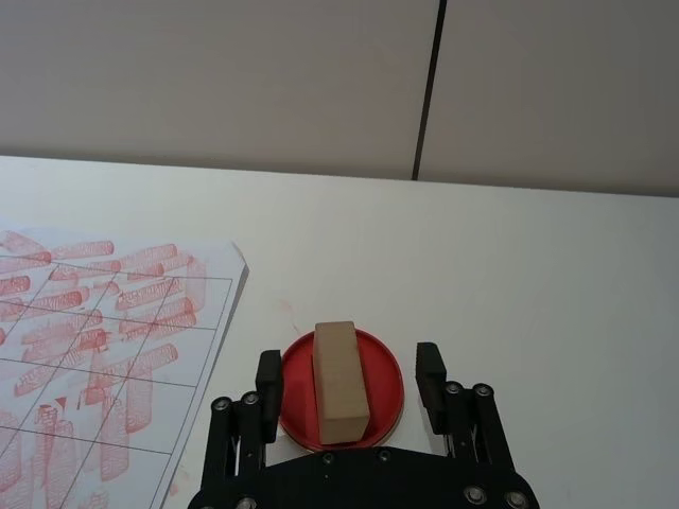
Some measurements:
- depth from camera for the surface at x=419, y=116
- around 28.7cm
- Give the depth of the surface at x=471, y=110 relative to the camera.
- around 28.0cm
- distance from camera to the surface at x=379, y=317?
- around 24.6cm
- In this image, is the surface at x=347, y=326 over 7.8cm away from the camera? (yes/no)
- yes
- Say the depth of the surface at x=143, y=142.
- around 32.9cm
